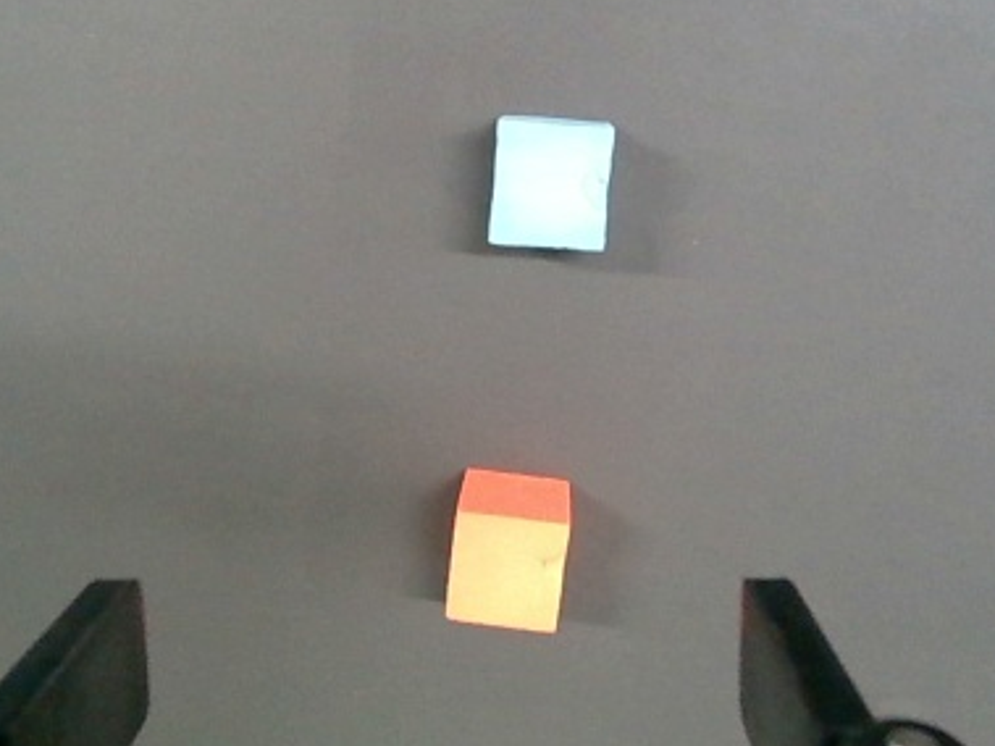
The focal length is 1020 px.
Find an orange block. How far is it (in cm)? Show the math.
Position in the image: (515, 516)
Edges: (499, 627), (519, 476)
Span in pixels = sqrt((519 - 499)^2 + (627 - 476)^2) = 152 px
Actual span ≈ 8.2 cm
Distance from the camera = focal length * actual span / span in pixels = 1020 * 8.2 / 152 = 55.0 cm
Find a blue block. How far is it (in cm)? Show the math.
Position in the image: (550, 161)
Edges: (547, 247), (557, 118)
Span in pixels = sqrt((557 - 547)^2 + (247 - 118)^2) = 129 px
Actual span ≈ 6.4 cm
Distance from the camera = focal length * actual span / span in pixels = 1020 * 6.4 / 129 = 50.6 cm
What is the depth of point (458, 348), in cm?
58.3
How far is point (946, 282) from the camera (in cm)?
55.9
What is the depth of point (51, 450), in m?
0.608
